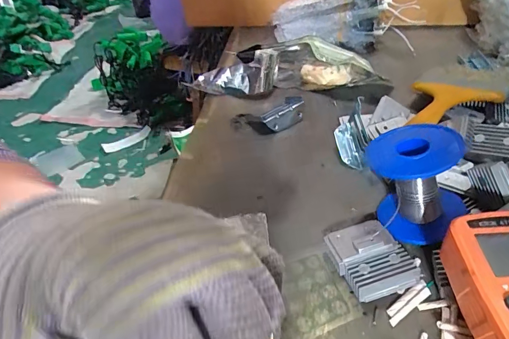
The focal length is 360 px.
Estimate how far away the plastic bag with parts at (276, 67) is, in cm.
45.3
